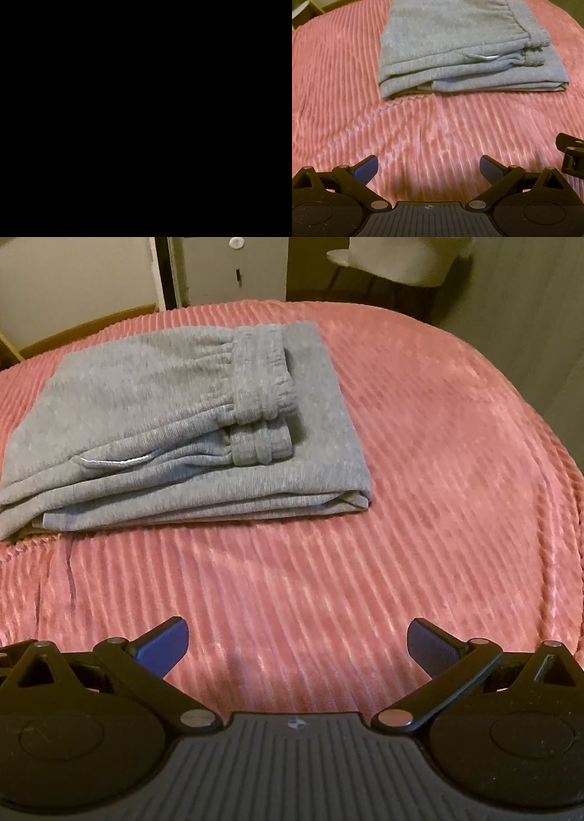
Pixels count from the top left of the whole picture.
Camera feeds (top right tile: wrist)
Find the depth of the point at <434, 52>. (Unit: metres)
0.194
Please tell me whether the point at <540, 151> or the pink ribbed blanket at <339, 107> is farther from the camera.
pink ribbed blanket at <339, 107>
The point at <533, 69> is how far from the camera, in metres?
0.216
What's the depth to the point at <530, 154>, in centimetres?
19.7
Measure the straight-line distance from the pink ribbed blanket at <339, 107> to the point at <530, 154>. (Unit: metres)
0.294
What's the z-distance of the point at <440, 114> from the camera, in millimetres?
220
